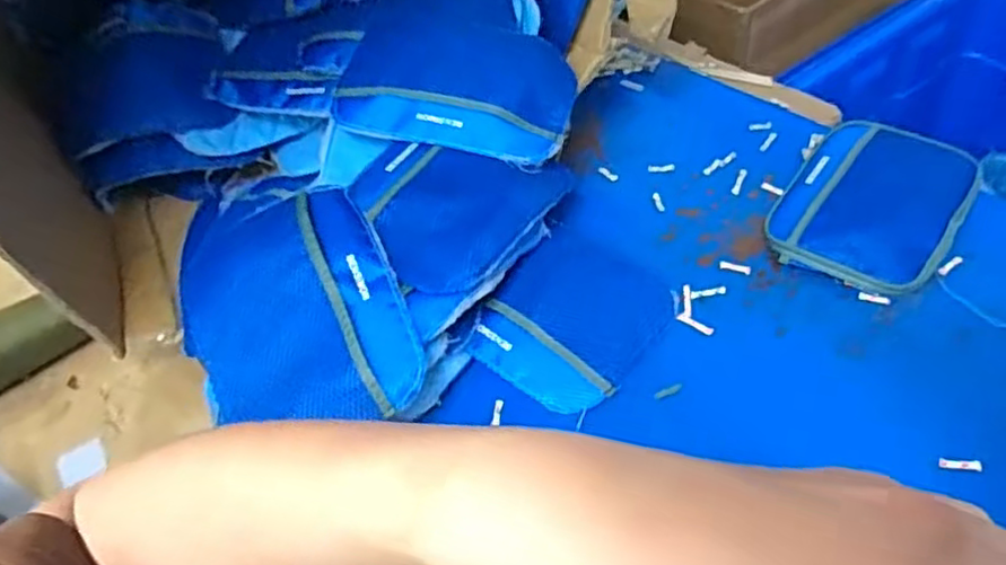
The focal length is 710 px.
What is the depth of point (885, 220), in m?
0.598
